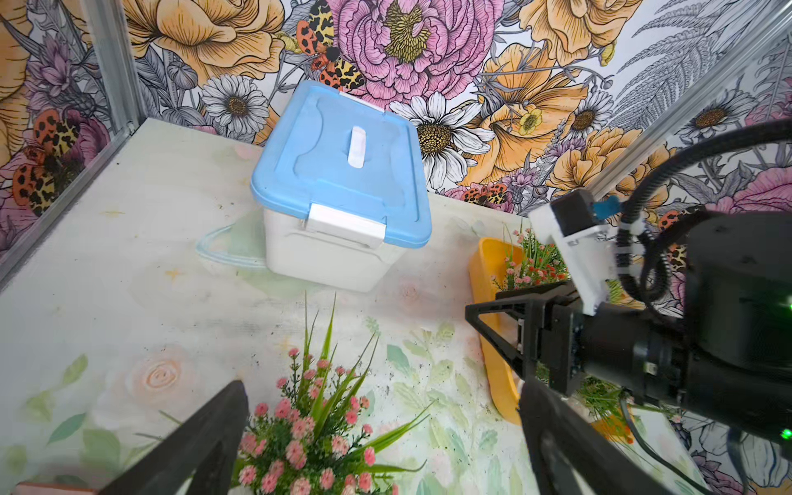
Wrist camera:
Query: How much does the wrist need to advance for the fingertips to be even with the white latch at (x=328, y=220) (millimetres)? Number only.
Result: 234
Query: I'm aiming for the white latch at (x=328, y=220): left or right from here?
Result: left
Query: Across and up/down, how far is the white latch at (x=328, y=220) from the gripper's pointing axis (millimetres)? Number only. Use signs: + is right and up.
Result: -68, -39
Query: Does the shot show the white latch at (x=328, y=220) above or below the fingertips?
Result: above
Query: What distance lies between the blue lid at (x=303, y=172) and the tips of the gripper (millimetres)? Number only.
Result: 307
